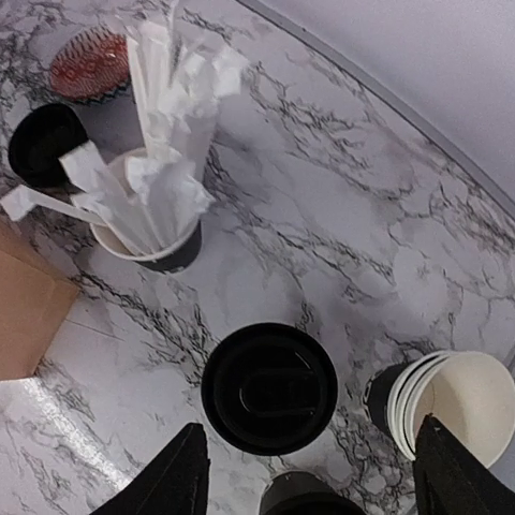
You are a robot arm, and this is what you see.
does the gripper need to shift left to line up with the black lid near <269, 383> Yep.
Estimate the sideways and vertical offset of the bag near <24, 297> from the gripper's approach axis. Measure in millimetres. left 210; down 36
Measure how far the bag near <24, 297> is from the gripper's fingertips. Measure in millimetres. 245
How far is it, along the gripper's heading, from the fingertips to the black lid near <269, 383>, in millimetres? 99
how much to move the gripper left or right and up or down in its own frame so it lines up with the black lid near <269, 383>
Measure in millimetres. left 24; down 78
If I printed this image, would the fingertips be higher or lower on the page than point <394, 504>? Higher.
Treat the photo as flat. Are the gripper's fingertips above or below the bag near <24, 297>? Below.
